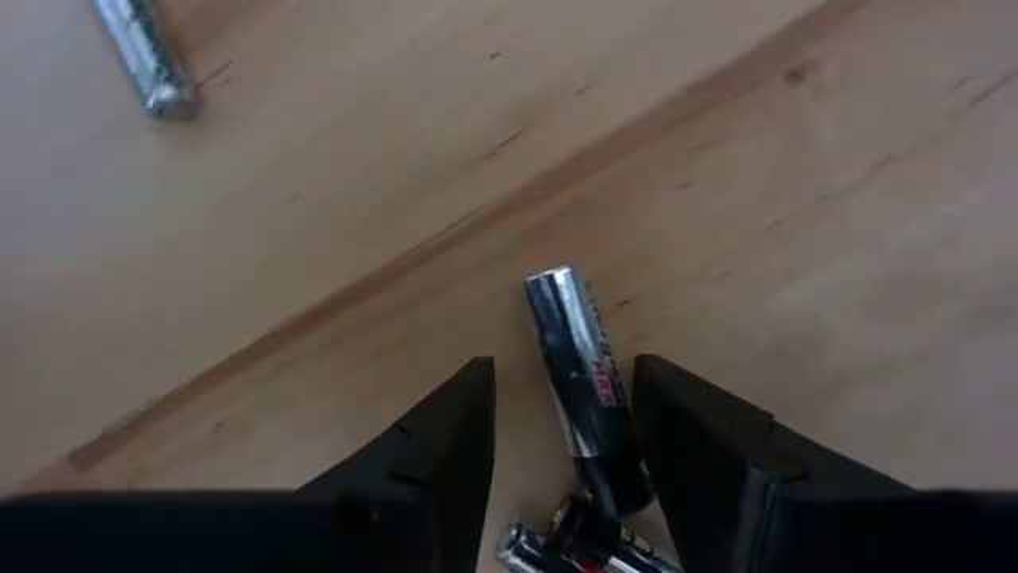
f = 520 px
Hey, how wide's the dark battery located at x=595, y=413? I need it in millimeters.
12 millimeters.
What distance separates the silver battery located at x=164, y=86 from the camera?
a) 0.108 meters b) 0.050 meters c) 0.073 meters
a
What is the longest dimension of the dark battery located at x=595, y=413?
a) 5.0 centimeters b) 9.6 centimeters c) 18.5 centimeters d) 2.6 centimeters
a
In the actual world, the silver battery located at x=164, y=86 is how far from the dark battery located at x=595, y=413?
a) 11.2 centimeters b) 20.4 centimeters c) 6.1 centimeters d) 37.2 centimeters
a
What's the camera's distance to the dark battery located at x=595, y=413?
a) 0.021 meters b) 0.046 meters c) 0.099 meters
c
